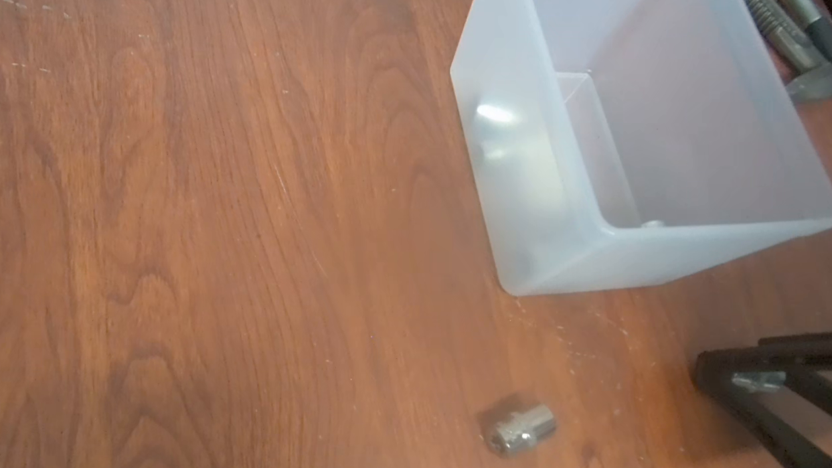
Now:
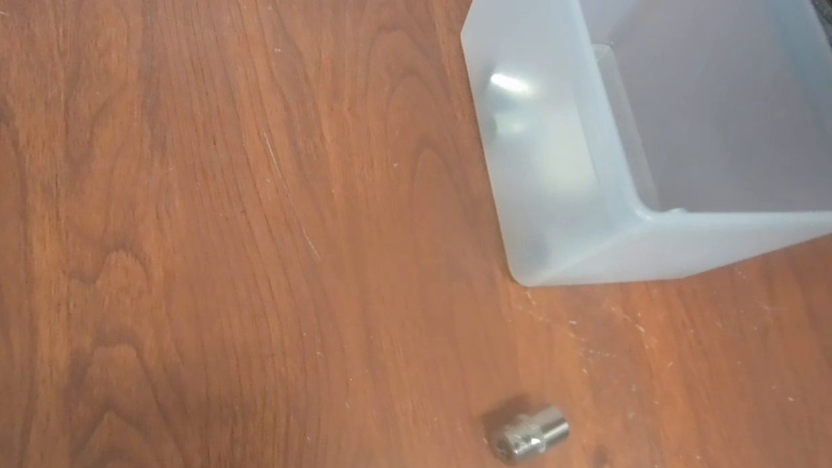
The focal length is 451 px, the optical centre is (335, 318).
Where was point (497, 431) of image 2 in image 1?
[491, 428]
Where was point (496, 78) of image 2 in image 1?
[481, 109]
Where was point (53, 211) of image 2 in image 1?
[92, 241]
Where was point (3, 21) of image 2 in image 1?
[45, 77]
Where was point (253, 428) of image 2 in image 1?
[270, 428]
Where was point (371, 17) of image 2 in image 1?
[368, 58]
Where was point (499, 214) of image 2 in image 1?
[489, 231]
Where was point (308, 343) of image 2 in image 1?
[318, 352]
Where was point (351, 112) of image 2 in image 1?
[351, 144]
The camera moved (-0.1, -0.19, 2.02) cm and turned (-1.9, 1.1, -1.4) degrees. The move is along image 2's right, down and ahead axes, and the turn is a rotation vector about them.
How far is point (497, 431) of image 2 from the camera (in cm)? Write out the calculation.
Same point in image 1: (491, 428)
Lens distortion: small
With the camera's turn undone = (491, 428) rotated by (1.9, -1.1, 1.4) degrees = (478, 415)
Shift in x = 478 - 497 = -19 px
Pixels from centre = 478 - 335 = 143 px
Depth = (focal length * move right - pixels from centre * move ahead) / shift = (451 * (-0.1) - 143 * 2.02) / (-19) = (-45.1 - 288.86) / (-19) = -333.96 / (-19) = 17.6 cm
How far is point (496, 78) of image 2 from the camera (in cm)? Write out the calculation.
Same point in image 1: (481, 109)
Lens distortion: small, but non-square pixels can throw off triangulation
Depth ≈ 19.5 cm
